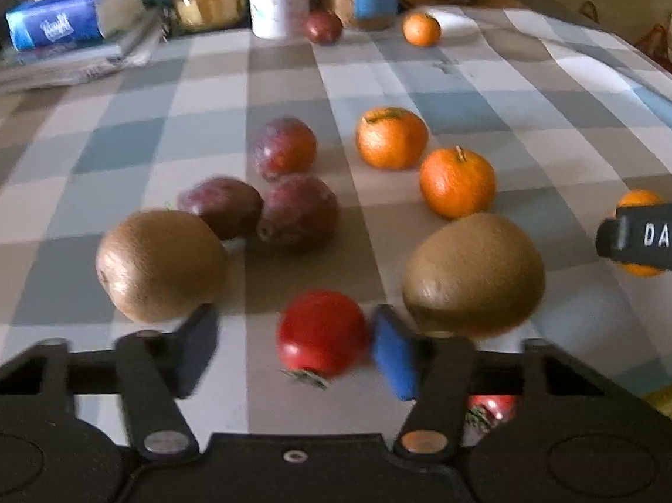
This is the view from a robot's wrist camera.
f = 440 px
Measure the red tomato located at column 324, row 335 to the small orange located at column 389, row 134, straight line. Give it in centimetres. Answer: 13.9 centimetres
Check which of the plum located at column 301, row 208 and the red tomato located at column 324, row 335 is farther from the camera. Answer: The plum
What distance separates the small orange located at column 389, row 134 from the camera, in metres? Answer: 0.243 metres
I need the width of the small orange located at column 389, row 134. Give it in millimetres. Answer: 43 millimetres
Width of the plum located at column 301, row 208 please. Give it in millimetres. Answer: 36 millimetres
